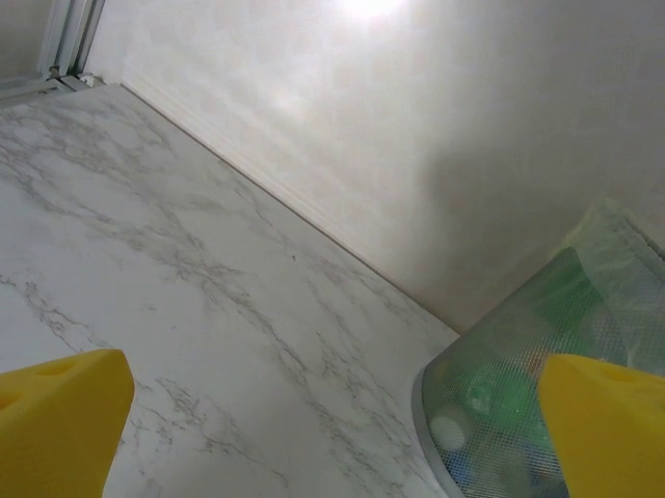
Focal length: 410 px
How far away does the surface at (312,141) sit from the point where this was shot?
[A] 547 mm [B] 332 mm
[A]

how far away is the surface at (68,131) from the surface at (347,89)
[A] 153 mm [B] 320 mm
[B]

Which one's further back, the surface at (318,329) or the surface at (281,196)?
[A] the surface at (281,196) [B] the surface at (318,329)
[A]

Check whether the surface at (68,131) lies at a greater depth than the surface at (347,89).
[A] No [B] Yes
[A]

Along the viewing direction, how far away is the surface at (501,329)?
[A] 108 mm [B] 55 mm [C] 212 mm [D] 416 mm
[D]

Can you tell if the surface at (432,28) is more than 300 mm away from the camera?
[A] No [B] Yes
[B]

